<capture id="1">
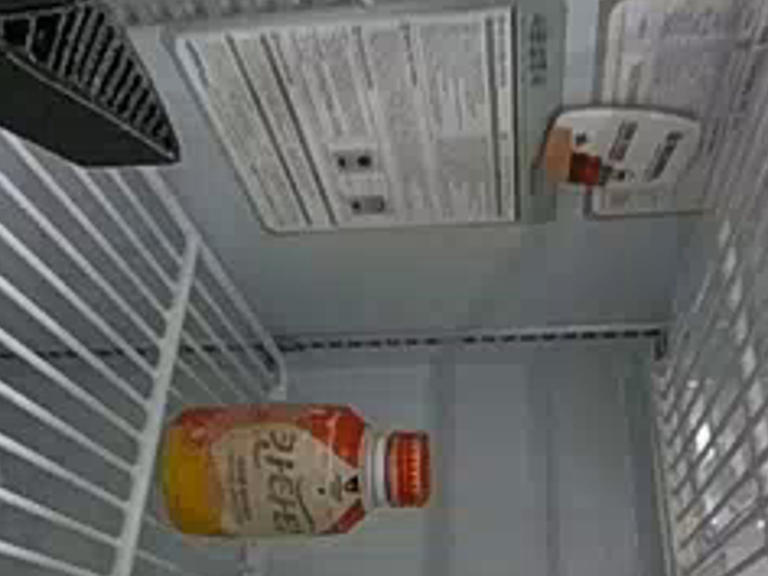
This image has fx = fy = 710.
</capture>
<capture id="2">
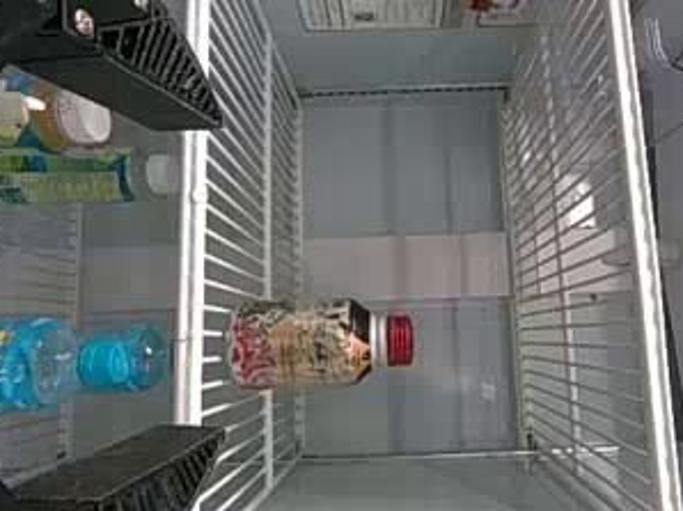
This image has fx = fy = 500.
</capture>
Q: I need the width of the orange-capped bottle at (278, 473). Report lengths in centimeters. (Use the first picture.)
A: Approx. 6.3 centimeters
